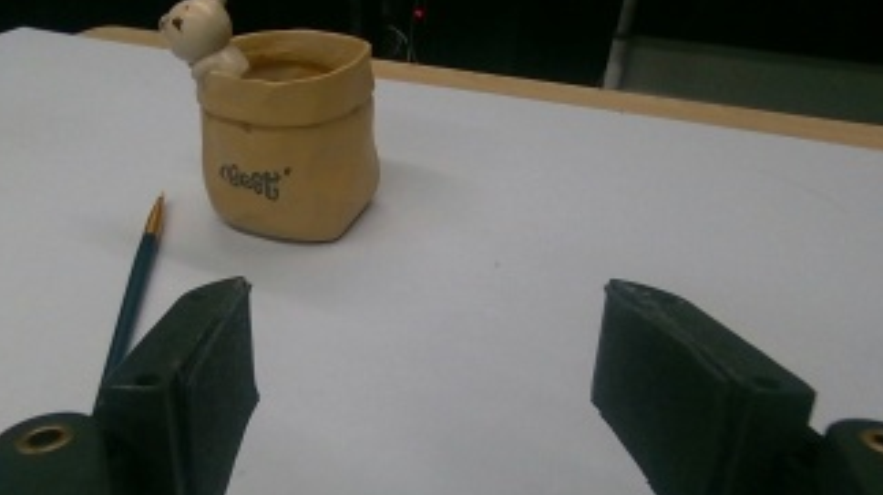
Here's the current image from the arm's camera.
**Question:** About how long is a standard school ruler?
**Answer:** About 30 centimetres.

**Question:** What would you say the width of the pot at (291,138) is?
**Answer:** ~7.6cm

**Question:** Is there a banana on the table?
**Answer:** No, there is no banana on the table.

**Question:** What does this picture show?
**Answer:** Two dark gripper fingers reach over a white surface that holds a tan sack-shaped pot with a small pale animal figure on its rim and a dark blue pen-like object with a gold-coloured tip.

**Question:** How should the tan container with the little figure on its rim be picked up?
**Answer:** Grip it gently around its body and avoid pulling on the little figure, which could break off.

